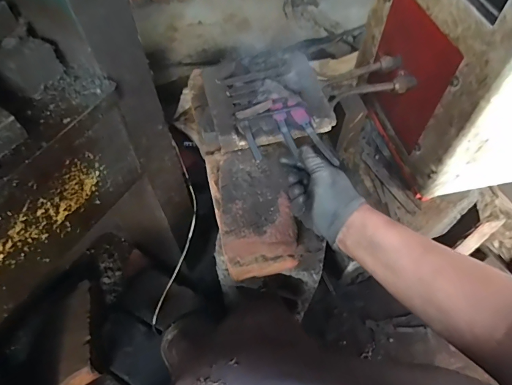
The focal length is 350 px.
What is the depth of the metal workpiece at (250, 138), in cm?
51.6
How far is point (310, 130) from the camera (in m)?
0.52
